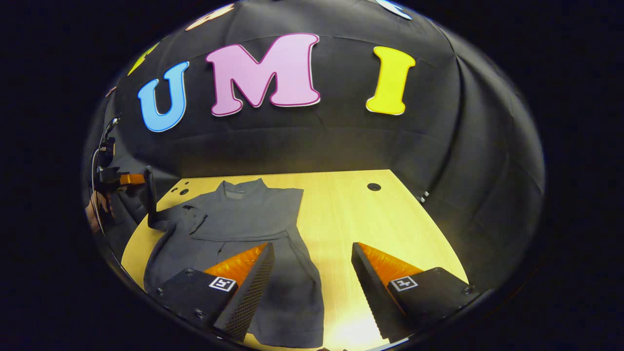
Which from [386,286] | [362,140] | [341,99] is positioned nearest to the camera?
[386,286]

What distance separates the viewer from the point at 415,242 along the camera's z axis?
311mm

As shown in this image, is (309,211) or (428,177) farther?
(428,177)

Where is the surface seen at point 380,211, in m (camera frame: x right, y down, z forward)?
(0.205, 0.112, 0.439)

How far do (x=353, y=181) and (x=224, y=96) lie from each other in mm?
583

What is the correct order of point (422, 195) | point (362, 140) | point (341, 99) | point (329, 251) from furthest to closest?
point (422, 195), point (362, 140), point (341, 99), point (329, 251)

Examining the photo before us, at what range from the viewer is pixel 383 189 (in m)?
0.546

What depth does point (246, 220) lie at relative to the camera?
0.410m

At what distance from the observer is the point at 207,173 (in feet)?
2.063

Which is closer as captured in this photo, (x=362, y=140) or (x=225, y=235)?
(x=225, y=235)

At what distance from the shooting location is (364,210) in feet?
1.471

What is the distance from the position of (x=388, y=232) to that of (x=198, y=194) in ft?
2.324

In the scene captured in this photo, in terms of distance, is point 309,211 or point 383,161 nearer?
point 309,211

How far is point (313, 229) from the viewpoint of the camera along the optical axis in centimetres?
39.5

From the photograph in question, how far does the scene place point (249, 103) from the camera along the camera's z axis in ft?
1.333

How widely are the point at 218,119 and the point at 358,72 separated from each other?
488 mm

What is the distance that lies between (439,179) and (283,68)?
827mm

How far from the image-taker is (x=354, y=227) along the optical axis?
0.390 metres

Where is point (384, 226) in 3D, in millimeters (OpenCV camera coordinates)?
(197, 148, 382)

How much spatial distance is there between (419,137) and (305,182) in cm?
53.7

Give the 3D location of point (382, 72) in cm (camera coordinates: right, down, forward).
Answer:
(22.4, -38.8, 34.9)

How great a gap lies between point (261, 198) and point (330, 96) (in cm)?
43.8

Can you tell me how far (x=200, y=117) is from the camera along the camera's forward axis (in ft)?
1.309
